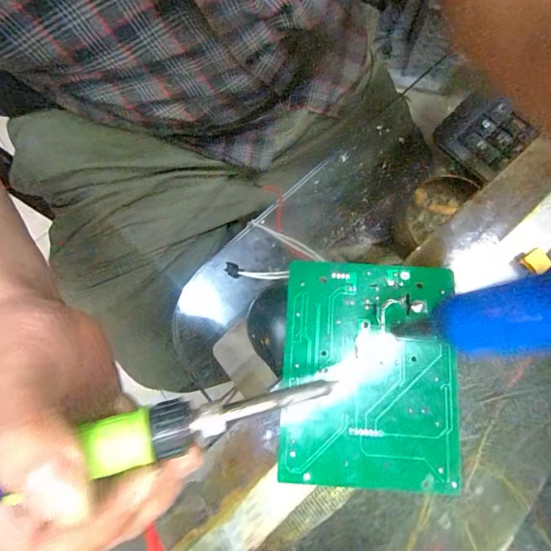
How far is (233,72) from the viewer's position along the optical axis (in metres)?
0.341

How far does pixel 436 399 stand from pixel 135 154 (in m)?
0.383

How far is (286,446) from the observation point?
0.224 metres

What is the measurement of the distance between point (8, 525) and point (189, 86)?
12.07 inches

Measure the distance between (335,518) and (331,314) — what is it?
11.0 centimetres

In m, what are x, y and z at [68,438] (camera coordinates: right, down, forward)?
(-0.073, 0.056, 0.157)

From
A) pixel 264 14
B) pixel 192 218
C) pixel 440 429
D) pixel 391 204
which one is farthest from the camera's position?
pixel 192 218

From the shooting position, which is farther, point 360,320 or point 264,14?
point 264,14

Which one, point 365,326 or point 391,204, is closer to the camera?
point 365,326

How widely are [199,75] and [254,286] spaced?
18.9cm

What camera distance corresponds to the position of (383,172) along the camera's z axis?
0.379 meters

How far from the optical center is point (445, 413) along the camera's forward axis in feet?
0.719

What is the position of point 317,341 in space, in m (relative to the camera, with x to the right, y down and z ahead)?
(0.024, 0.034, 0.227)

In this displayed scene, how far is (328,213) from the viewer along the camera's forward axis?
1.246 feet

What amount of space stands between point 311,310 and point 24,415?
0.135m

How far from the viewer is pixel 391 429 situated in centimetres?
22.2

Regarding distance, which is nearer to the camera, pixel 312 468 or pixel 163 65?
pixel 312 468

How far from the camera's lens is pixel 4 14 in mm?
237

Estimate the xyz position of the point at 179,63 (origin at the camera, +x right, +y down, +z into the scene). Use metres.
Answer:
(-0.076, -0.171, 0.312)

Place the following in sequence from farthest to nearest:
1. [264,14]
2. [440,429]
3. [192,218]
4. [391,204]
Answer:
[192,218] > [391,204] > [264,14] > [440,429]

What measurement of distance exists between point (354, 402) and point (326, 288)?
0.199ft

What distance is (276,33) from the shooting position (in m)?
0.313

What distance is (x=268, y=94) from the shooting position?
1.282ft
